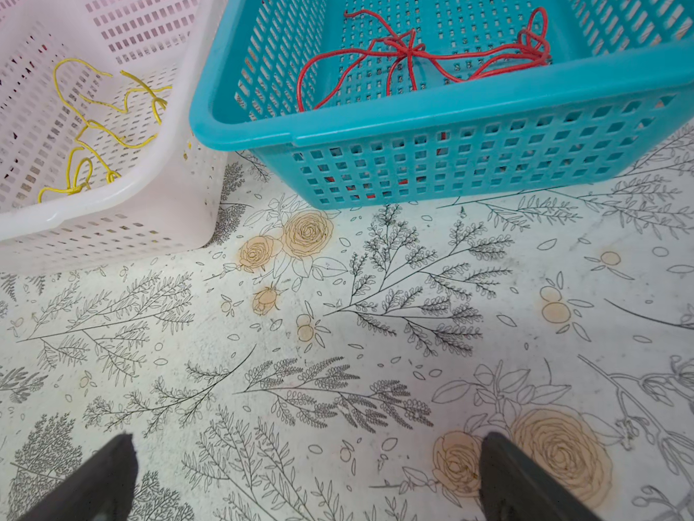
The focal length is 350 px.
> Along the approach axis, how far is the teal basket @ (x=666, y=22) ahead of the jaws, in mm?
Approximately 149 mm.
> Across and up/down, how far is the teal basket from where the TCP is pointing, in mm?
Right 189 mm, then up 106 mm.
